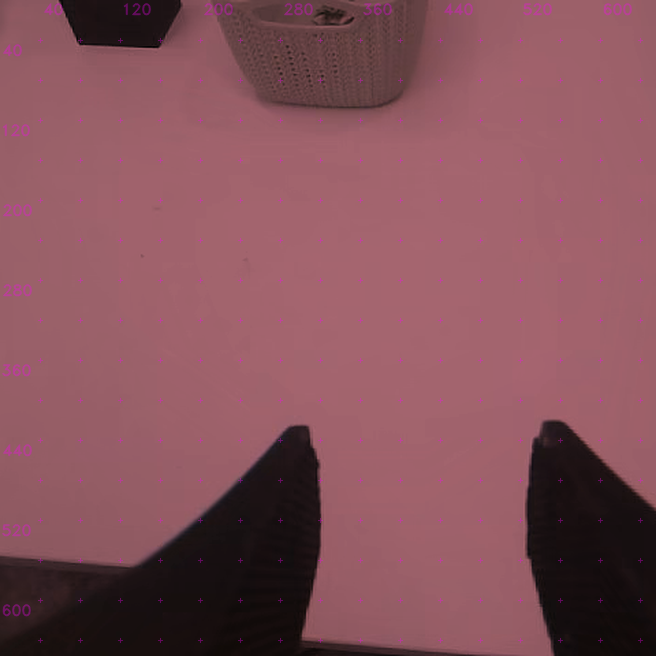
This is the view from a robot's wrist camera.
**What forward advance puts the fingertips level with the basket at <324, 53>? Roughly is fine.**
41 centimetres

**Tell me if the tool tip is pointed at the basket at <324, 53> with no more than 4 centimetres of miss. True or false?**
false

